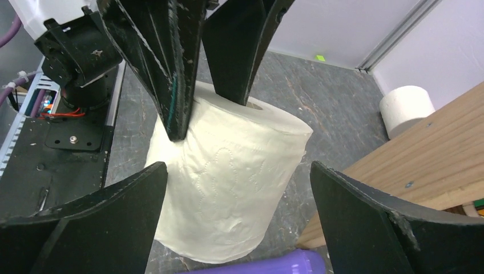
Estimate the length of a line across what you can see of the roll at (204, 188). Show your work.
Real size: about 12.2 cm
Edge pixels: (174, 251), (249, 98)
Apparent size = sqrt((249 - 174)^2 + (251 - 98)^2) = 170 px
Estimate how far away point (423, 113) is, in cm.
55.5
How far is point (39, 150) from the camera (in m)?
0.34
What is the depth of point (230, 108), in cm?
14.3
